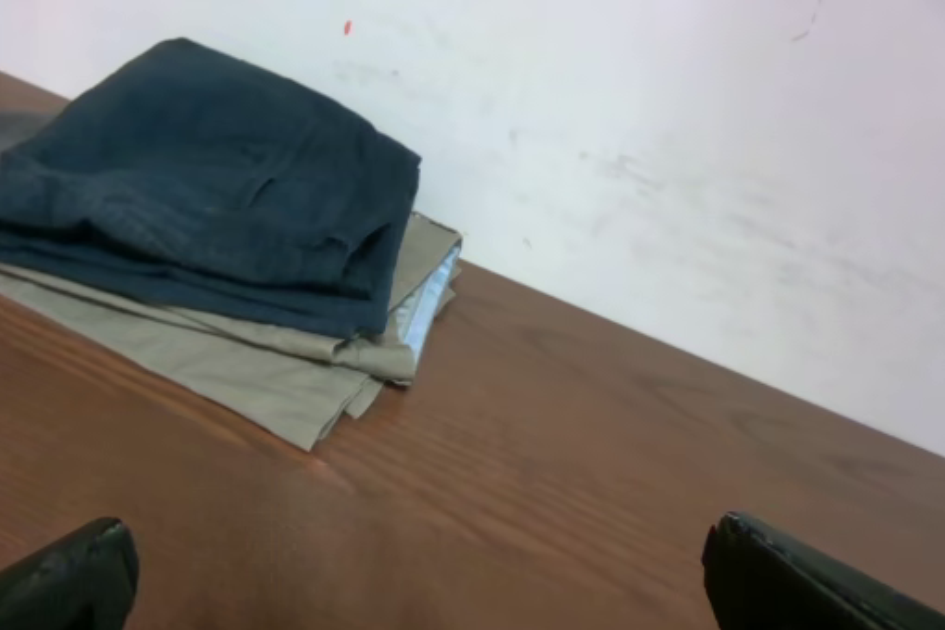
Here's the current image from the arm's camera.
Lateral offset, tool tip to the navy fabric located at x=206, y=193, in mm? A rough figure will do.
148 mm to the left.
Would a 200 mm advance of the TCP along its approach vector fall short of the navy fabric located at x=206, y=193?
Yes.
